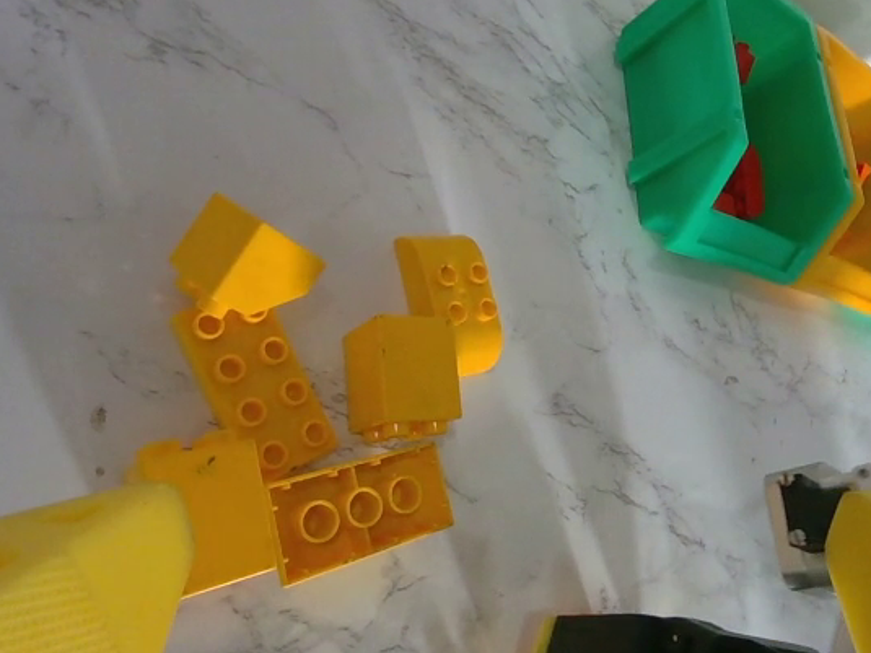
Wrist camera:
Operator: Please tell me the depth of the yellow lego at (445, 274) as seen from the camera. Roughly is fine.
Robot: Estimated at 0.26m.
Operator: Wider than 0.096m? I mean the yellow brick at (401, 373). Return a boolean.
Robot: false
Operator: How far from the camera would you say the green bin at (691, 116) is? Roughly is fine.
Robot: Estimated at 0.36m.
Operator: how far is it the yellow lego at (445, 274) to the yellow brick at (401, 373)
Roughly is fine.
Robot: Looks like 0.06m.
